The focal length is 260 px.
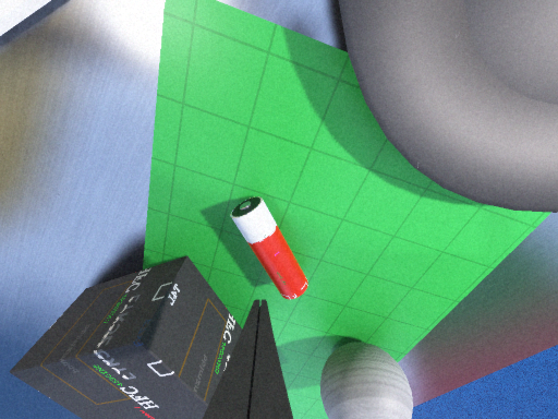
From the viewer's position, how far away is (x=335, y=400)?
181 mm

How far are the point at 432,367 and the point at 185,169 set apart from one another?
26.8 centimetres

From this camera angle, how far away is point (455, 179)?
12.9 cm

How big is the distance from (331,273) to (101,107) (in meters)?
0.17

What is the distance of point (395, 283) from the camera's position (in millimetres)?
188

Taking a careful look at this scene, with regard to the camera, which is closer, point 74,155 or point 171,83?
point 171,83

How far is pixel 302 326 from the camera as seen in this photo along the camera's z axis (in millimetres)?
219

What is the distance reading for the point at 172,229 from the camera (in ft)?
0.58

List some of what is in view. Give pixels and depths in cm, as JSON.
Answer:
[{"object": "ball", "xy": [364, 384], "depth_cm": 17.5}, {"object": "box", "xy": [136, 347], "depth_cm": 13.2}, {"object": "battery", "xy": [269, 247], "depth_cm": 15.3}, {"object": "pencil", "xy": [16, 12], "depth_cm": 11.4}]

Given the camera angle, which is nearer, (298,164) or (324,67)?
(324,67)

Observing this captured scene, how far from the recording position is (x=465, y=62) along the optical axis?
0.373ft

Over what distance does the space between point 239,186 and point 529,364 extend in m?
2.18

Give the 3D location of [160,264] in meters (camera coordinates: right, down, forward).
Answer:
(-0.087, 0.040, 0.191)

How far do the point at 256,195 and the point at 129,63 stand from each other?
9.3cm

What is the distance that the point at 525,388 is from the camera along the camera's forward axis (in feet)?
5.30

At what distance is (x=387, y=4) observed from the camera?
9.9 cm

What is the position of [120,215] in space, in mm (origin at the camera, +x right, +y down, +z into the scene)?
(-106, 4, 174)

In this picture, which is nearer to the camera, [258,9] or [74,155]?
[258,9]
